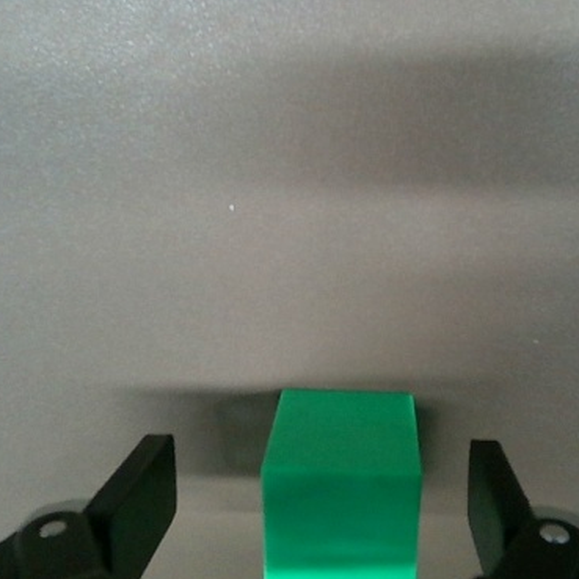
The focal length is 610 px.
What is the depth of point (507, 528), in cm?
11.7
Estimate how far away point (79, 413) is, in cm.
16.1
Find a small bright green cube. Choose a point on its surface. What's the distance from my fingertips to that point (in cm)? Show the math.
Where the fingertips would meet: pixel (321, 486), depth ≈ 16.4 cm
Small bright green cube: pixel (338, 513), depth ≈ 12.8 cm
Forward = object depth − fingertip depth = 12.8 − 16.4 = -3.6 cm
Right of the fingertips ≈ 0.6 cm
Down from the fingertips ≈ -0.8 cm
Total distance = √(forward² + right² + down²) = √((-3.6)² + 0.6² + (-0.8)²) = 3.7 cm
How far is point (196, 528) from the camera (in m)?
0.170
